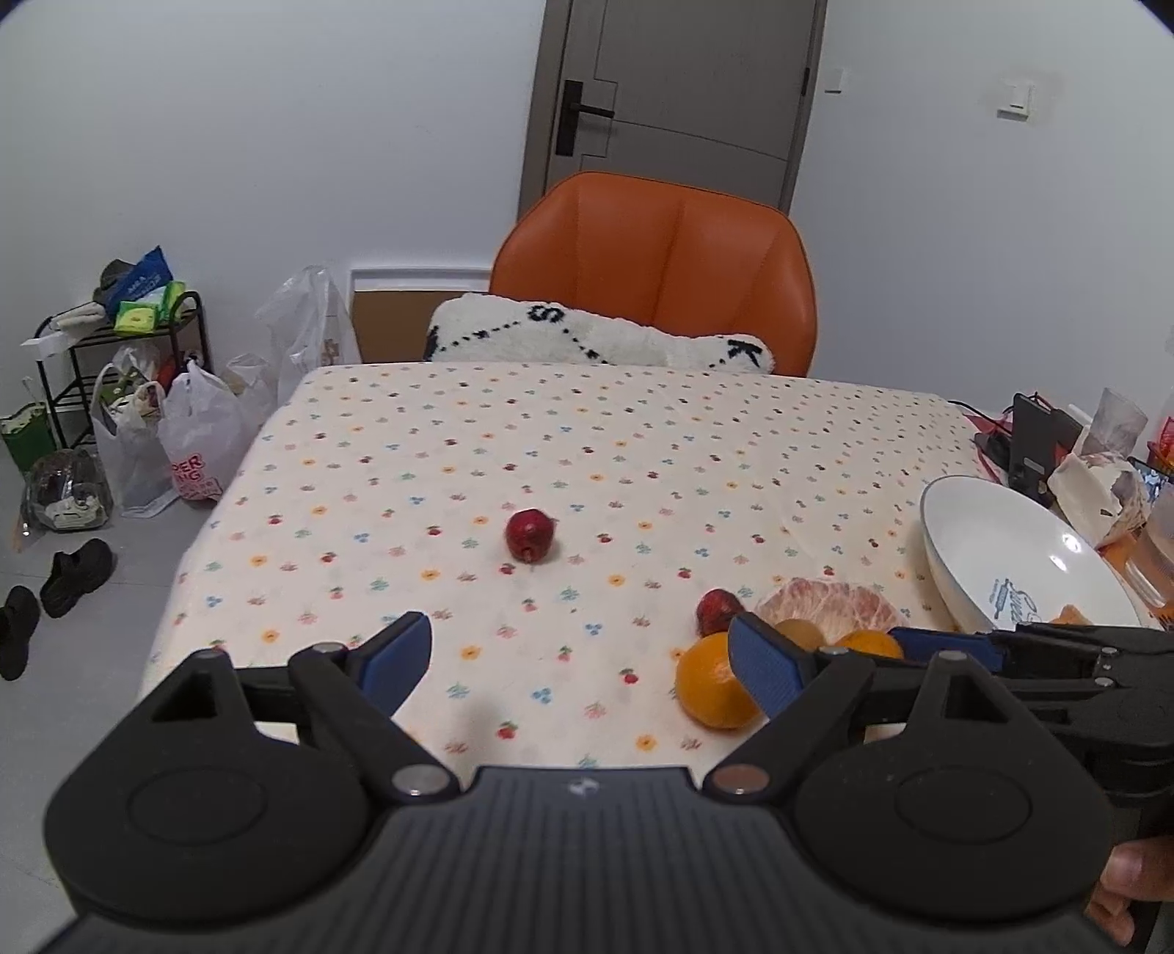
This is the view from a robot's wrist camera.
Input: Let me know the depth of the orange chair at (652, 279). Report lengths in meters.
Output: Around 0.789 m.
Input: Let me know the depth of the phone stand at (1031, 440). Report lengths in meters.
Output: Around 0.418 m.
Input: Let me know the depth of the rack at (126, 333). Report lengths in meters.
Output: Around 1.113 m.
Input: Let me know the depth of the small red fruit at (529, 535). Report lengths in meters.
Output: Around 0.257 m.
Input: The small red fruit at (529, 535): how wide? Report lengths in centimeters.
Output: 2.4 cm or so.
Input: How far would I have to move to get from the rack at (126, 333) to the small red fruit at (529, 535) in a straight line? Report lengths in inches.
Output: approx 63.6 in
